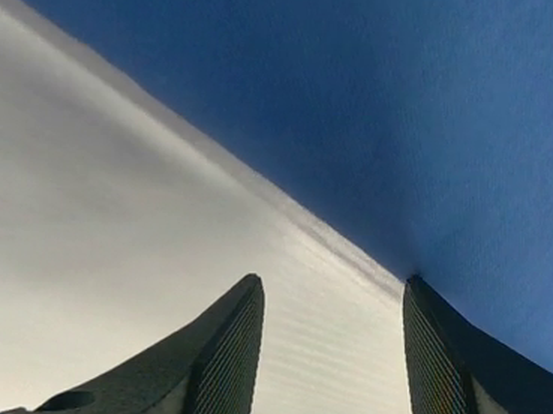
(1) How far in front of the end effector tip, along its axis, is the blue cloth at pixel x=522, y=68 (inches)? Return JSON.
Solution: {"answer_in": 1.1}
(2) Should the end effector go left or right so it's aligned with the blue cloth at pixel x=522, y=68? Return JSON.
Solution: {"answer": "right"}
